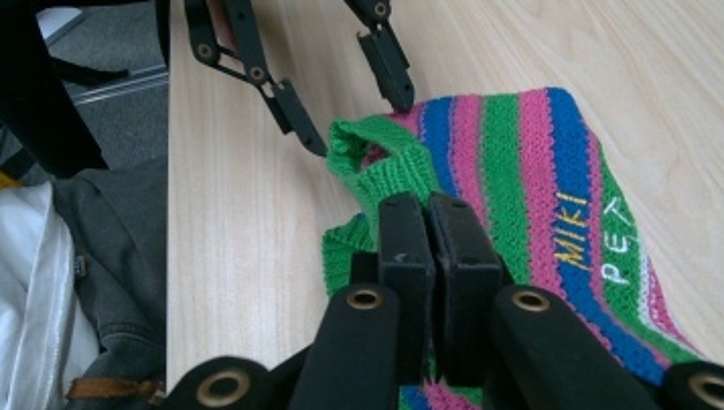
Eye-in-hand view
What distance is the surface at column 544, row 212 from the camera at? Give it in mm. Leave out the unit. 187
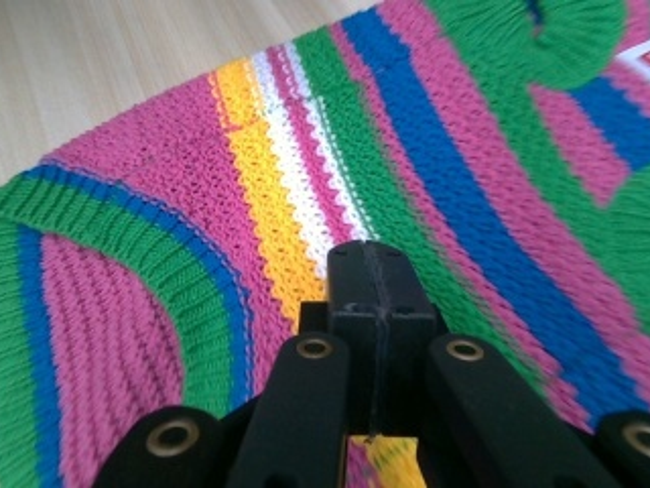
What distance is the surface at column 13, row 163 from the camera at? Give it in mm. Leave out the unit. 165
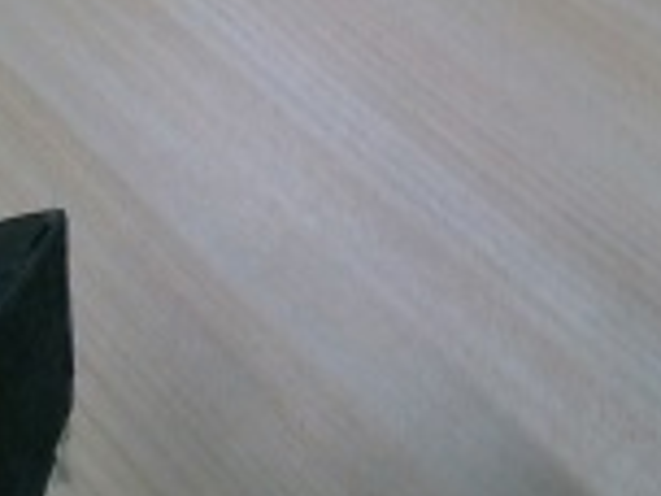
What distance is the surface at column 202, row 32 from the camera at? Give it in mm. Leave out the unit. 163
